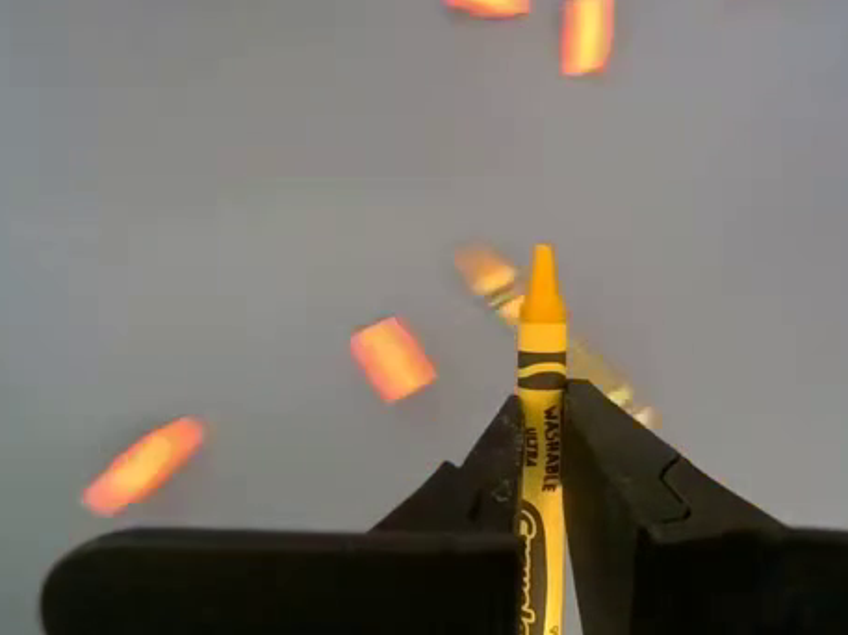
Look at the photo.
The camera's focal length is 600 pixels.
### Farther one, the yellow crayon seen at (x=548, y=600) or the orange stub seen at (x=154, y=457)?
the orange stub

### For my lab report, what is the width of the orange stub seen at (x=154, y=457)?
0.5 in

